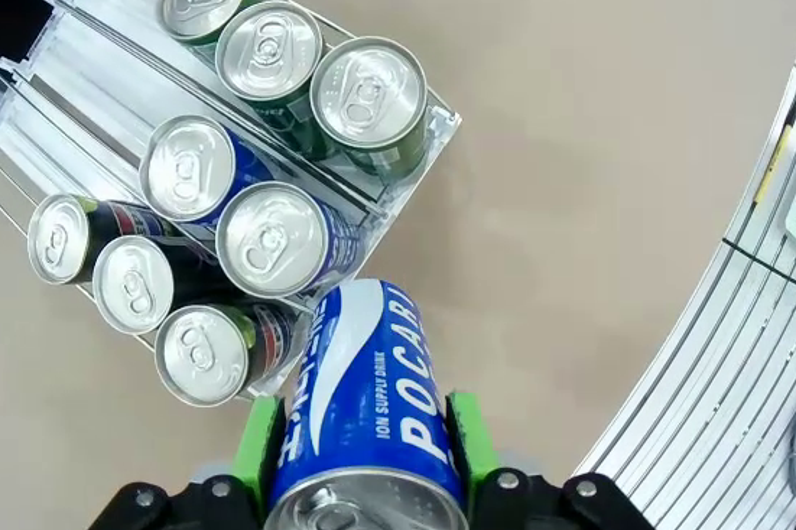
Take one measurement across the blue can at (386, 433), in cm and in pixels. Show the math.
True span ≈ 4.2 cm
Endpoints: (286, 433), (447, 433)
Apparent span = 447 - 286 = 161 px
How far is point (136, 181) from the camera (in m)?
0.382
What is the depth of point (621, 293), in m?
0.346
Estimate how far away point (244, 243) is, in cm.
23.1
